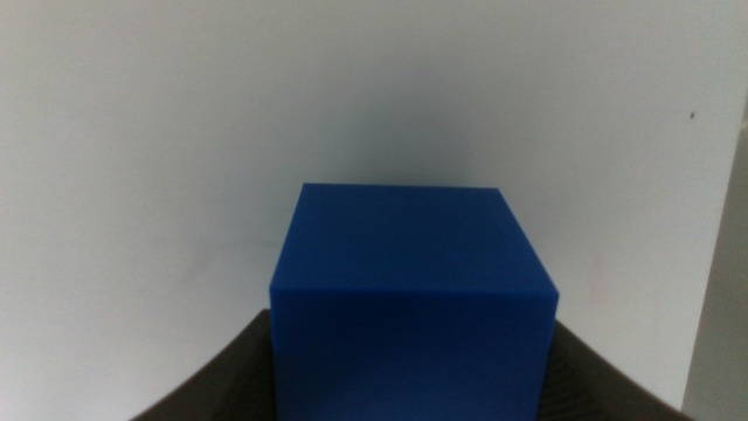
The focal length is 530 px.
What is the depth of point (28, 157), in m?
0.166
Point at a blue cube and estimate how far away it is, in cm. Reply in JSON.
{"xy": [408, 281], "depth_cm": 10.0}
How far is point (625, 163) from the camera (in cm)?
16.2
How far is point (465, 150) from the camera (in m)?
0.161
